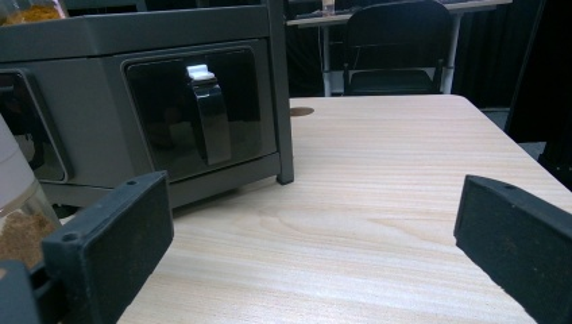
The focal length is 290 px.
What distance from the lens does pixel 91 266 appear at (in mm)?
61

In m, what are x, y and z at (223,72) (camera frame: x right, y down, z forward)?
(-0.065, -0.094, 0.307)

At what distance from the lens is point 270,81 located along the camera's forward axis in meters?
0.348

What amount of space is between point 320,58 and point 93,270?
91.41 inches

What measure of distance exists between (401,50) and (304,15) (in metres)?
0.689

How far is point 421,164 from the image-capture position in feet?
1.396

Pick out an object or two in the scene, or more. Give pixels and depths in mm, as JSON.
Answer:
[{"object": "brownish jar", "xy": [16, 216], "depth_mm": 185}]

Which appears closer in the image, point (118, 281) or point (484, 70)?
point (118, 281)

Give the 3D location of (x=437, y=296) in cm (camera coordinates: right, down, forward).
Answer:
(11.7, 10.3, 22.4)

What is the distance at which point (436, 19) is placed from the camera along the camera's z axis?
4.181 ft

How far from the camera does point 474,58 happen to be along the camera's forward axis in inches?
80.62

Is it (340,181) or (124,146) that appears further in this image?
(340,181)

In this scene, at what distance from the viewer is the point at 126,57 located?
0.858 ft

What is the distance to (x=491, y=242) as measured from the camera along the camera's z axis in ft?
0.249

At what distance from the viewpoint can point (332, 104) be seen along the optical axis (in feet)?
2.518

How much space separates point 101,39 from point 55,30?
4.4 cm

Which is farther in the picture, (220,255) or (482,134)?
(482,134)

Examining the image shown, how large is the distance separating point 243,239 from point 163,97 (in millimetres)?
164
